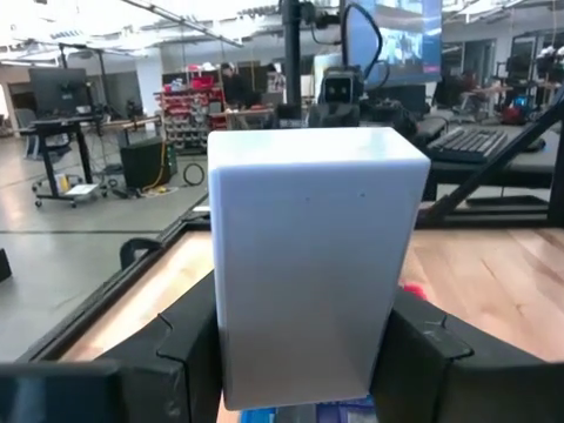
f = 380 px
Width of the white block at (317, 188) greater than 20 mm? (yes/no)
Yes.

